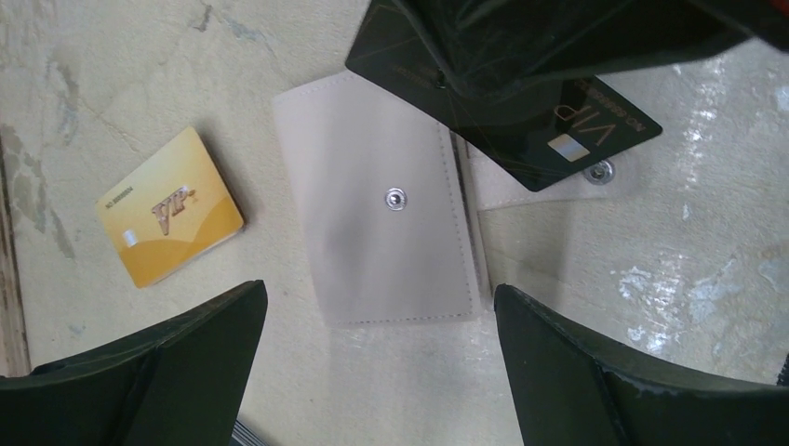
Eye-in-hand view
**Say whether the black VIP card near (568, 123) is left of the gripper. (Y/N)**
N

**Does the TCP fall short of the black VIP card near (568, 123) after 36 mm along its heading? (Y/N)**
N

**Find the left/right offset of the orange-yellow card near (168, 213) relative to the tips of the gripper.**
Approximately 111 mm left.

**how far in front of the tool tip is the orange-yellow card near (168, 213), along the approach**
61 mm.

